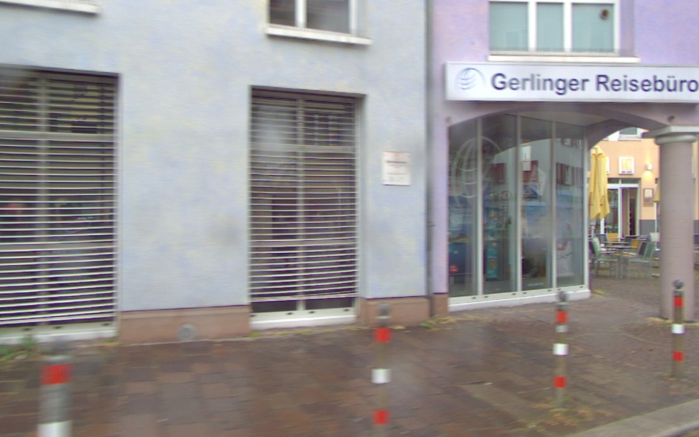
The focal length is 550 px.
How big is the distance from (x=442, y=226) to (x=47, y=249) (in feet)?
16.3

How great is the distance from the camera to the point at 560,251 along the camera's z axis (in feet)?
33.9

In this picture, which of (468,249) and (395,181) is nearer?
(395,181)

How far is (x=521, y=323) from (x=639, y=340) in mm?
1287

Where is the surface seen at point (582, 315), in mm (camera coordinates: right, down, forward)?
(3244, 1315, 8126)

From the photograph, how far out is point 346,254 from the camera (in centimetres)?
713

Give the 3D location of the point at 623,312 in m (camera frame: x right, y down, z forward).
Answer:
(3.92, 1.31, 8.40)

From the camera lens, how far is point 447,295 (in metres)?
8.31

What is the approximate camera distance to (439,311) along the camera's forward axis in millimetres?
7584

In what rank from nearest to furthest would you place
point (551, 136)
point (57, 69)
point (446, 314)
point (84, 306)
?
point (57, 69)
point (84, 306)
point (446, 314)
point (551, 136)

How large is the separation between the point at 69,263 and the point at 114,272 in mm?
899

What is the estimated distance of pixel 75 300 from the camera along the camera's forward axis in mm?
5870

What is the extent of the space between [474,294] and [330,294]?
2.70 metres

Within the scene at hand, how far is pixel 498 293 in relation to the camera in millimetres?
8981

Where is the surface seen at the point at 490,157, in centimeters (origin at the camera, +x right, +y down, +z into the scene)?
(298, -126, 1211)

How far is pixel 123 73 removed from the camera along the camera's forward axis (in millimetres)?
5627

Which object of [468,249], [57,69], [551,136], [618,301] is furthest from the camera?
[551,136]

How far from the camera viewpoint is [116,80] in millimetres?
5609

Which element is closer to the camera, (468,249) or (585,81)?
(585,81)

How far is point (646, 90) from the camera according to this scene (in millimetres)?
7913

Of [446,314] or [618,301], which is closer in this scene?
[446,314]

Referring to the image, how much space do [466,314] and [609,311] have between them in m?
2.35

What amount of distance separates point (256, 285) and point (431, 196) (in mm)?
2691
